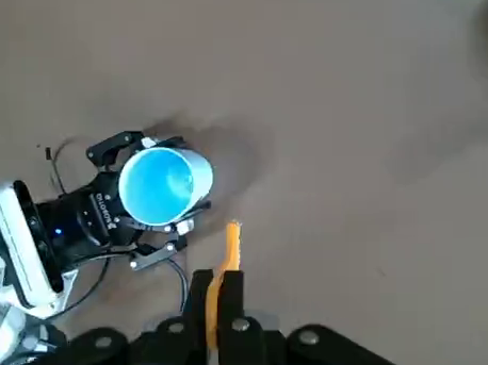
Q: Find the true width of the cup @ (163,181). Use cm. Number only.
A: 9.0
